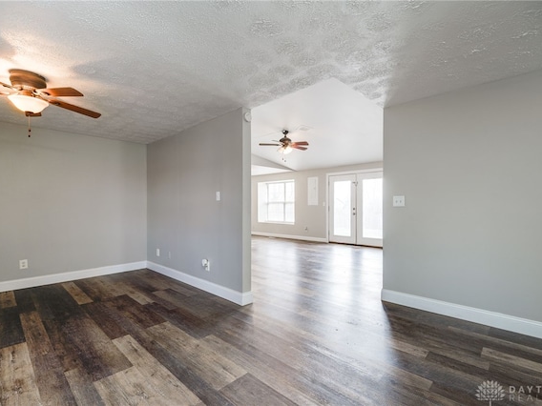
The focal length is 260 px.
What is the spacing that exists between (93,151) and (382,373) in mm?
4948

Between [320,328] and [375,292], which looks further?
[375,292]

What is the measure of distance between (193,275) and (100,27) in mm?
3024

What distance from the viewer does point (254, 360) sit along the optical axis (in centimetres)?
193

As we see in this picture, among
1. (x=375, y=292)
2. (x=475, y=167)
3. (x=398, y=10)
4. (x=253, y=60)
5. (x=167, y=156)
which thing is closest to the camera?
(x=398, y=10)

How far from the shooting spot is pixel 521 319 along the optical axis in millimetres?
2251

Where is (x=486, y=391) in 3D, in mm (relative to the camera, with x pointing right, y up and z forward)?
(1323, -1158, 1569)

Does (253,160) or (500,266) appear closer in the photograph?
(500,266)

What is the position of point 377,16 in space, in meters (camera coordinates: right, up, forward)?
(0.64, 1.12, 1.55)

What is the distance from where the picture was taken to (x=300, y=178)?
846 centimetres

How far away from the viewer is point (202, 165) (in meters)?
3.67

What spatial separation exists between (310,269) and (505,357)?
9.45 ft

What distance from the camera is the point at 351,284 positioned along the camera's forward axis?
3692 millimetres

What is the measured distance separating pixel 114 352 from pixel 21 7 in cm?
237

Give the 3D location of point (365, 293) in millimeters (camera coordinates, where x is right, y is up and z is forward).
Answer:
(1226, -1162, 3327)

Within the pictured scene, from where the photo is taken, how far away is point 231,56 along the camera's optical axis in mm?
2000

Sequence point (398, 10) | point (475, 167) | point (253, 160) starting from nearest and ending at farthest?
point (398, 10), point (475, 167), point (253, 160)

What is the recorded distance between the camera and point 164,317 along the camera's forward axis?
2.70 m

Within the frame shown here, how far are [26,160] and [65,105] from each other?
2.20 meters

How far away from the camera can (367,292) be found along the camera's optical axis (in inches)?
132

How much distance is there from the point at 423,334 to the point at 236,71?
2.80 metres

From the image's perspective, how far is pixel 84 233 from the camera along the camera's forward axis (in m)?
4.26

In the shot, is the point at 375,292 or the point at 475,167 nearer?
the point at 475,167
